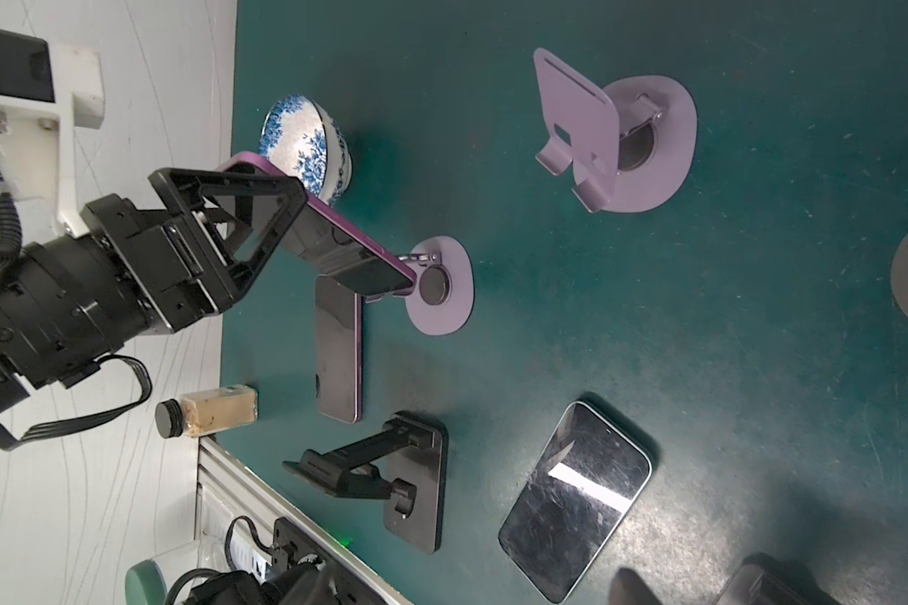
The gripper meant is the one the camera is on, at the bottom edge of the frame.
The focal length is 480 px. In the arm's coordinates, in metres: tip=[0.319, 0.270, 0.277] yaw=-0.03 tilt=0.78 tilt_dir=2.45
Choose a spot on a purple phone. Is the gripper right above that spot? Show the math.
Purple phone: at (327, 242)
Spot straight below the gripper: (727, 409)
Error right in the image ≈ -0.228 m
Error up in the image ≈ 0.102 m
Image right, in the arm's axes = (cos(yaw), sin(yaw)) = (cos(-0.03), sin(-0.03)) = (1.000, -0.030)
Image up, in the arm's axes = (-sin(yaw), cos(yaw)) = (0.030, 1.000)
Move = error right × image right + error up × image up = -0.228 × (1.000, -0.030) + 0.102 × (0.030, 1.000) = (-0.225, 0.109) m
Goal = tip + move = (0.319, 0.270) + (-0.225, 0.109) = (0.094, 0.379) m
Distance to move = √((-0.225)² + 0.109²) = 0.250 m
Lined up (within 0.02 m)? 0.250 ≥ 0.02, so no
